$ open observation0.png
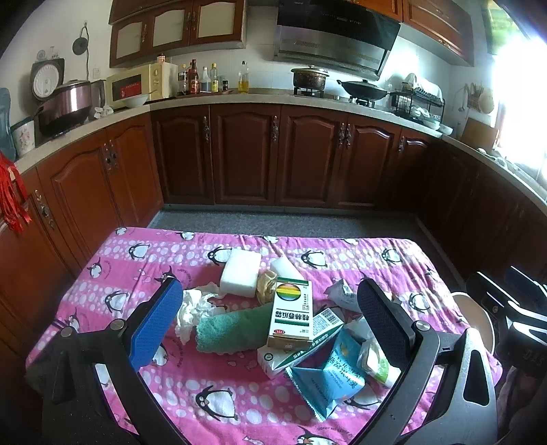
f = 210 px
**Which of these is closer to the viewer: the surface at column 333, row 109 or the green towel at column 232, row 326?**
The green towel at column 232, row 326.

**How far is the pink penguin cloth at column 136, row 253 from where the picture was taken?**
0.396 m.

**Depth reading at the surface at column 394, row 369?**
0.205 m.

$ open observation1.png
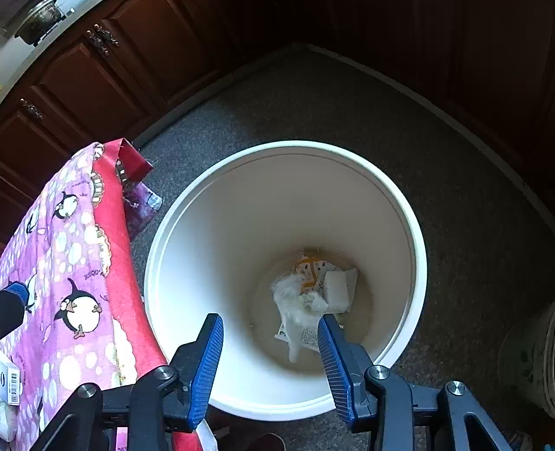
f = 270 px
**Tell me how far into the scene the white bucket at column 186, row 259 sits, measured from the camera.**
0.307 m.

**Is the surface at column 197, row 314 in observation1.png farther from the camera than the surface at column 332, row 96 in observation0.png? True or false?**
False.

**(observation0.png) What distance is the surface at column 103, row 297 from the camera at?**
0.291 m.

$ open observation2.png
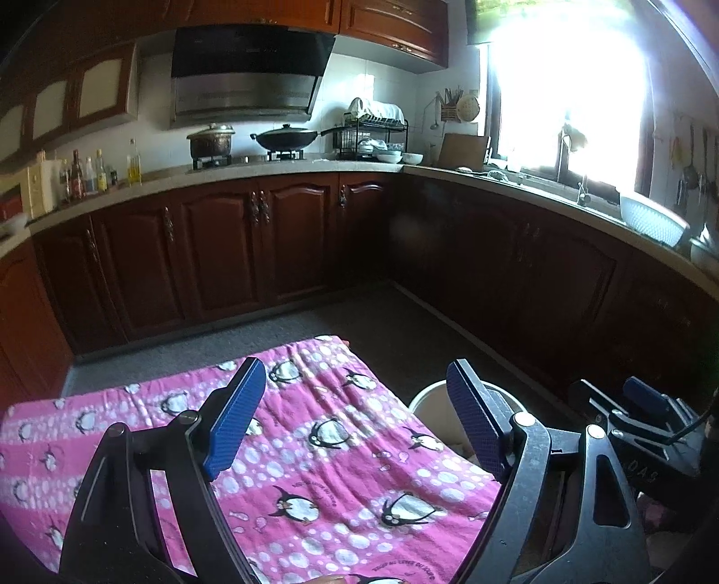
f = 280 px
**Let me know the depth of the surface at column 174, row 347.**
1.164 m.

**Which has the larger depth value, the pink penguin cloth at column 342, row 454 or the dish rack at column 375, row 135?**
The dish rack.

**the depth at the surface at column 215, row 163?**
1.169 m.

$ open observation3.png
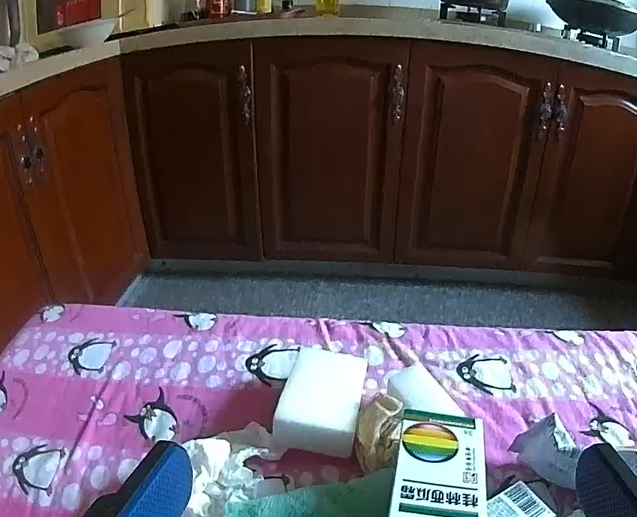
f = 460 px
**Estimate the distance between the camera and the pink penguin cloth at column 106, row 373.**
0.403 m.

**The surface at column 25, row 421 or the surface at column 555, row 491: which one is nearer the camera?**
The surface at column 555, row 491.

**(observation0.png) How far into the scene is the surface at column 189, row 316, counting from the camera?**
0.281 m.

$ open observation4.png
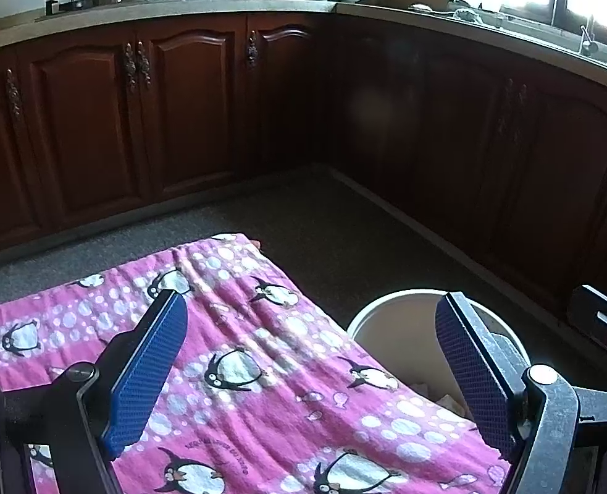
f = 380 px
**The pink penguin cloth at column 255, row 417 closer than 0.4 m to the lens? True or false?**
True.

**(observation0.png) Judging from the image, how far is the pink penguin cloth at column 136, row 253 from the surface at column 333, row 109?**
1.178 m.

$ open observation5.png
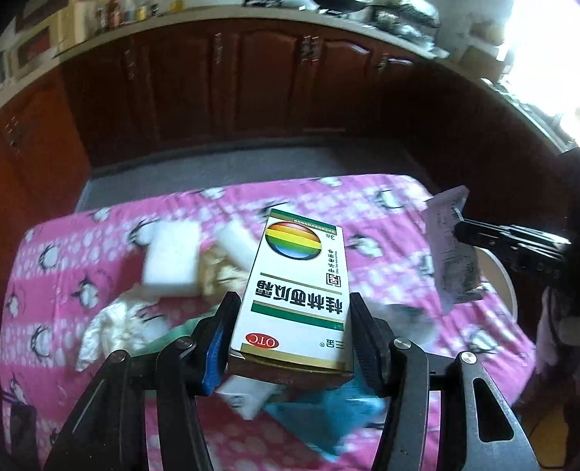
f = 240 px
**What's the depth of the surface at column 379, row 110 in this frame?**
1.251 m.

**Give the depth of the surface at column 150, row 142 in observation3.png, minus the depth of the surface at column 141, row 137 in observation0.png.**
0.309 m.

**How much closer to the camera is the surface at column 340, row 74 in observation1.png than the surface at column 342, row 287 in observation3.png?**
0.395 m.

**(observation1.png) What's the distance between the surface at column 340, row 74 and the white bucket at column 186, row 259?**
1.089 m.

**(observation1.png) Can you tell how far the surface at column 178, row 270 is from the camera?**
0.290 m.

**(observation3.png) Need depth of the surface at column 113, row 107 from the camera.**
1.168 m.

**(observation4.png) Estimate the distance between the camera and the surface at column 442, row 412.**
0.296 m.

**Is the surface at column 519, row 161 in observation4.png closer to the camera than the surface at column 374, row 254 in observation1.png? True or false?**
False.

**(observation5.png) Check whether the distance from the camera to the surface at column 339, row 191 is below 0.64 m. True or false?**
True.

